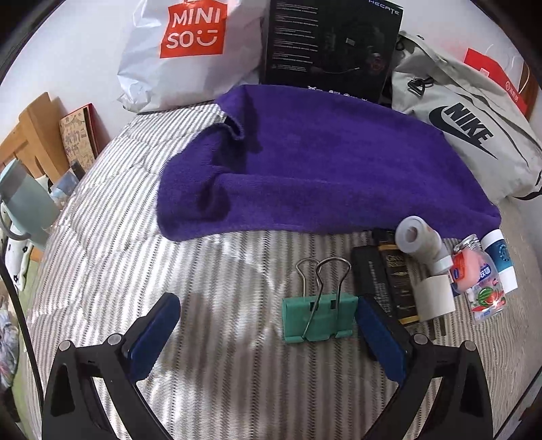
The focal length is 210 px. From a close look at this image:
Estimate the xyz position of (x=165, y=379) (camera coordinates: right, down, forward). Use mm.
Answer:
(-60, 85, 89)

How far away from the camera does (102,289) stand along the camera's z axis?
0.115 meters

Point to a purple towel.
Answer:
(322, 176)

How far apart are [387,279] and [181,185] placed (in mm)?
146

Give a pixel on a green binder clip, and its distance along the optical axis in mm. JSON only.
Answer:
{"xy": [320, 316], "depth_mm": 106}

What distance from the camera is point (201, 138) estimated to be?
140 mm

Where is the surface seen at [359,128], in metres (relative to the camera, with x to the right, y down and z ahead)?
(0.125, -0.146, 0.238)

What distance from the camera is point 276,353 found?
0.104 metres

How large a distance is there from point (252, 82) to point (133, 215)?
0.277 metres

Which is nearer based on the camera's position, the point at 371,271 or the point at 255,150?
the point at 371,271

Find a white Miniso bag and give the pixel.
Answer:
(190,50)

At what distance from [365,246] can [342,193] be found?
0.043 metres

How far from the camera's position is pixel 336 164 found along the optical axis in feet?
0.615

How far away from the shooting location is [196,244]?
141 mm

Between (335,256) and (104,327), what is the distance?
0.567 feet

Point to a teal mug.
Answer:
(24,202)

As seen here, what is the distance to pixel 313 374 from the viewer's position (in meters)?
0.097

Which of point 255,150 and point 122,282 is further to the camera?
point 255,150

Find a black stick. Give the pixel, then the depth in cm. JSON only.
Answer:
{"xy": [371, 288], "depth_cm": 11.8}

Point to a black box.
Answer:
(332, 47)

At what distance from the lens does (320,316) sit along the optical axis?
0.348ft

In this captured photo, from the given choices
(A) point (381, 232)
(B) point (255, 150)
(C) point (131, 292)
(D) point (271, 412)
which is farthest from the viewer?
(B) point (255, 150)

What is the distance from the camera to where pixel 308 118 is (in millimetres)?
238
